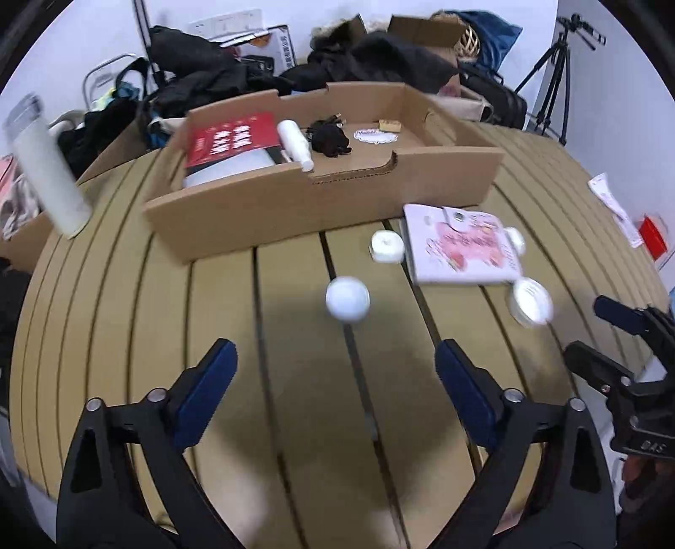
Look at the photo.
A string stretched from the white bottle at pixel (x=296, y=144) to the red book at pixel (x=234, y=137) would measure 8 cm.
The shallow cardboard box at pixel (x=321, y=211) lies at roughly 20 cm from the camera.
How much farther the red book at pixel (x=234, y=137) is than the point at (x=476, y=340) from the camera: 9 cm.
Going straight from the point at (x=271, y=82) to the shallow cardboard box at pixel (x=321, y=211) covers 43 cm.
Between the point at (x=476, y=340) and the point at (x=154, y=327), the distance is 25 cm.
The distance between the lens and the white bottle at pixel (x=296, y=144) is 26 cm.
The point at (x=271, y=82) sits 42 cm from the camera.
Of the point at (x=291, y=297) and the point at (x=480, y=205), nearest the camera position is the point at (x=291, y=297).
